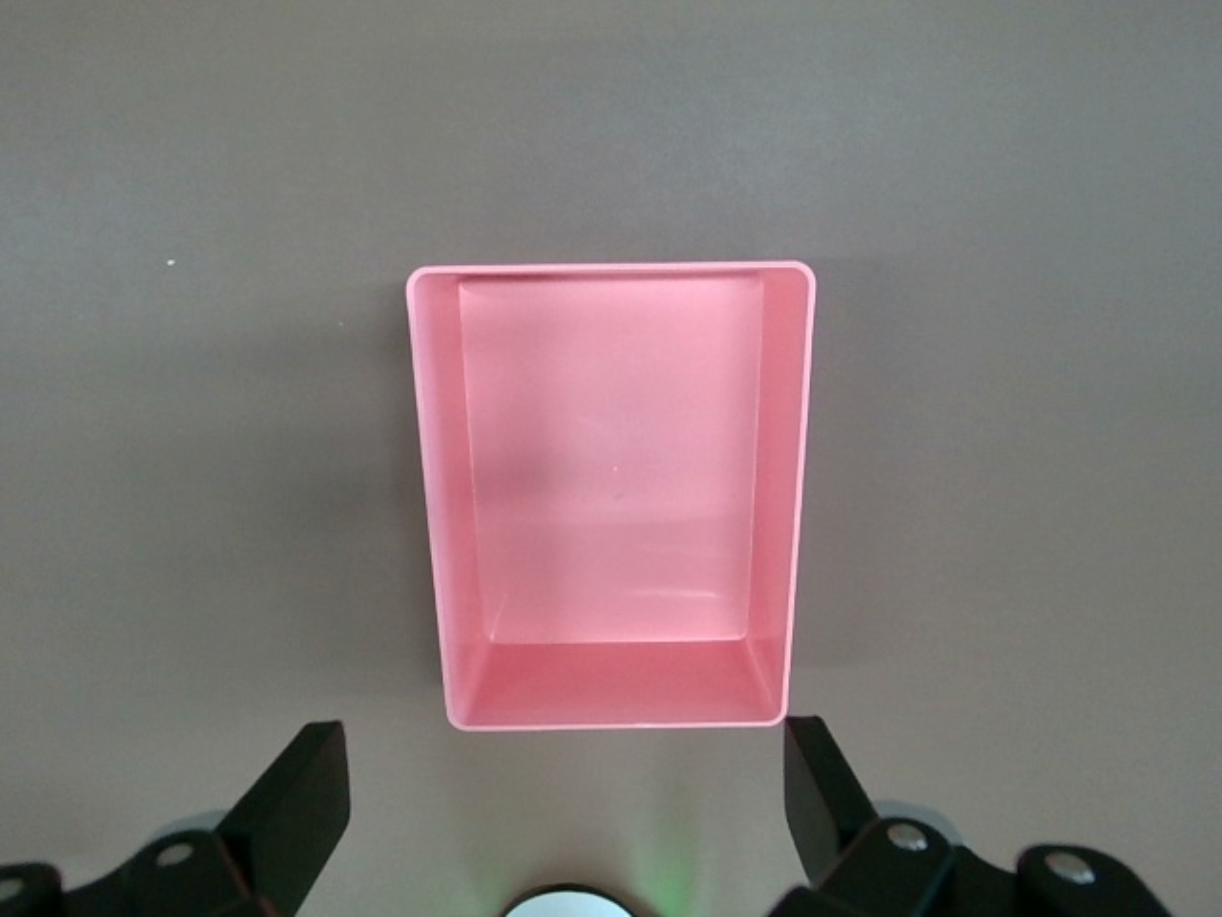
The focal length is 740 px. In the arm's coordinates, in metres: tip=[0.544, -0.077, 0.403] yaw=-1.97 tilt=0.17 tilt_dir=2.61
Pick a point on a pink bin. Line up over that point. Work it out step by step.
Pink bin: at (613, 409)
Where the gripper would land: (606, 387)
Gap right in the image: about 0.005 m
Gap up in the image: about -0.017 m
Image right, in the arm's axes = (cos(yaw), sin(yaw)) = (cos(-1.97), sin(-1.97)) = (-0.389, -0.921)
Image up, in the arm's axes = (-sin(yaw), cos(yaw)) = (0.921, -0.389)
Move = gap right * image right + gap up * image up = 0.005 * (-0.389, -0.921) + (-0.017) * (0.921, -0.389) = (-0.018, 0.002) m
New position = tip + move = (0.544, -0.077) + (-0.018, 0.002) = (0.526, -0.075) m
Length of the move = sqrt((-0.018)^2 + 0.002^2) = 0.018 m
Already lined up (within 0.02 m)? 0.018 < 0.02, so yes
